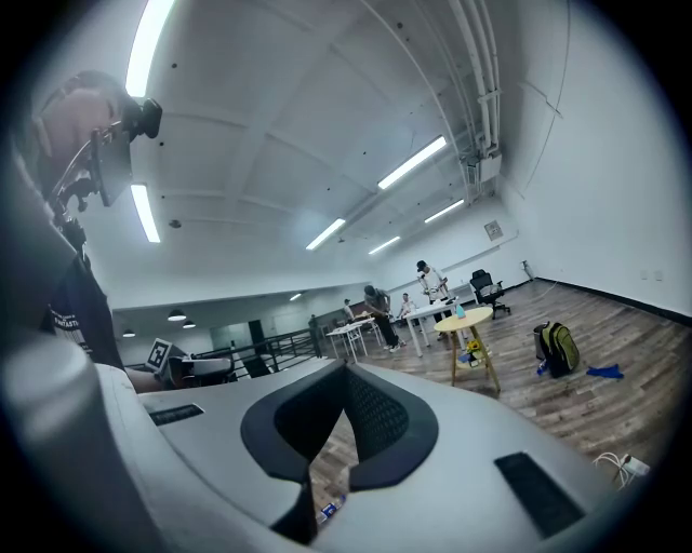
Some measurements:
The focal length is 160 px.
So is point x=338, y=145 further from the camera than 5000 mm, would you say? No.
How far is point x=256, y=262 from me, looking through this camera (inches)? 168.9 in.
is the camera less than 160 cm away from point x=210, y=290 No.
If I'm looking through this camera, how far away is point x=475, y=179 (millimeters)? 2999 mm.
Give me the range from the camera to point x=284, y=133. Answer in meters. 2.051 m.
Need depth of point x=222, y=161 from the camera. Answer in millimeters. 2089 mm.
